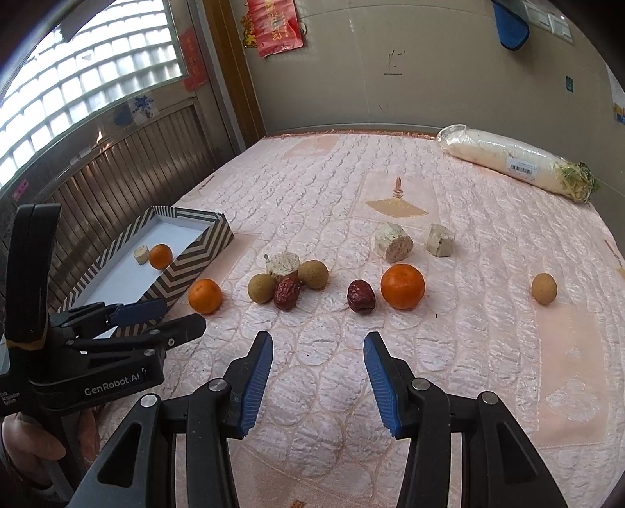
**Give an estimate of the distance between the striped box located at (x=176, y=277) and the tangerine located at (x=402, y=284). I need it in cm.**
21.2

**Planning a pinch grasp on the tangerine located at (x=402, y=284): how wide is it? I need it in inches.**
1.3

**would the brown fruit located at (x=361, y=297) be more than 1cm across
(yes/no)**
yes

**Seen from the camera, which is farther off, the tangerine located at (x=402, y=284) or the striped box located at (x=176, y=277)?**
striped box

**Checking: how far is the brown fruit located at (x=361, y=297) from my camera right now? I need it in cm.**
17.4

